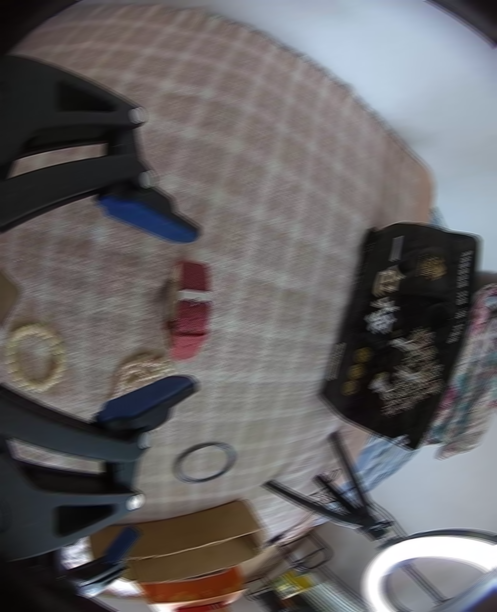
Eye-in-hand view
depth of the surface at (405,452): 799 mm.
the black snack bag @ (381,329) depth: 233 mm.
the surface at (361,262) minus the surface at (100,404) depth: 112 mm.
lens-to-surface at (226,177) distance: 168 mm.
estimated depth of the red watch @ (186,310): 126 mm.
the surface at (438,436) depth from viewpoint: 658 mm.
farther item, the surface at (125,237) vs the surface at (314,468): The surface at (314,468).
